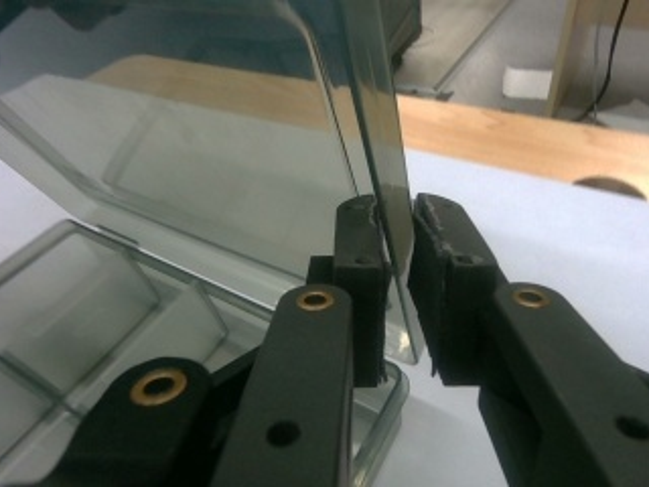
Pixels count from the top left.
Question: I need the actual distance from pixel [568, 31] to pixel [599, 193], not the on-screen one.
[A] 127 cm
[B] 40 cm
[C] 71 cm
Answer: A

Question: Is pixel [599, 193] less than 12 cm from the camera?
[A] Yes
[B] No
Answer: B

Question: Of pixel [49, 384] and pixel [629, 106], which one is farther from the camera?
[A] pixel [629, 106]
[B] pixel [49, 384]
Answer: A

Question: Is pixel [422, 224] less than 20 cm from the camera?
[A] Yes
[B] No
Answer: A

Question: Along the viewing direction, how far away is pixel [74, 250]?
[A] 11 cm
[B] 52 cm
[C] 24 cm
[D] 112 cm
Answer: C

